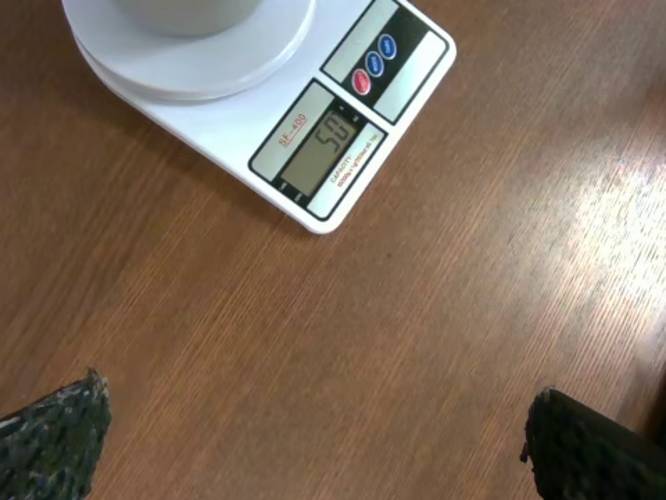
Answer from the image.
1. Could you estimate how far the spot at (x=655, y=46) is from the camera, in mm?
Around 315 millimetres.
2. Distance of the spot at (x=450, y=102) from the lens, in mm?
295 millimetres or so.
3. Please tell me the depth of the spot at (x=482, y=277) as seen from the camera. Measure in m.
About 0.278 metres from the camera.
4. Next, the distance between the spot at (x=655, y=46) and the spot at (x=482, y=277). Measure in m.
About 0.210 metres apart.
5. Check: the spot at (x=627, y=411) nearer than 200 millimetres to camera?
no
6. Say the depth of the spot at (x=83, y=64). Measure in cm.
Close to 28.1 centimetres.
